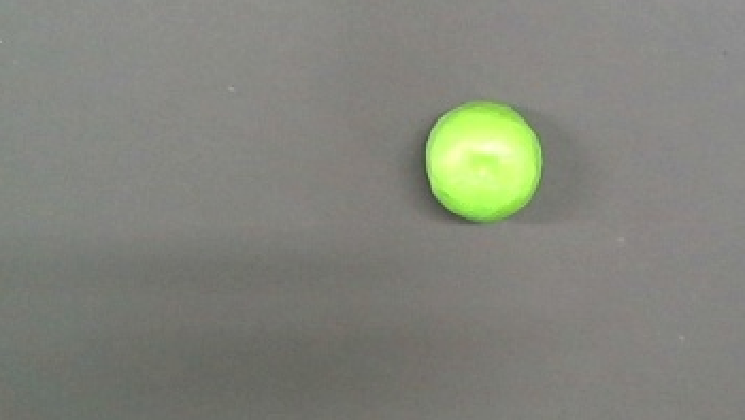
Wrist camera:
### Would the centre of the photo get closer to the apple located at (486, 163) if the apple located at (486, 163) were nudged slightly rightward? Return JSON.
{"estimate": "no"}

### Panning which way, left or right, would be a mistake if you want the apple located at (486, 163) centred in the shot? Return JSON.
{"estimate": "left"}

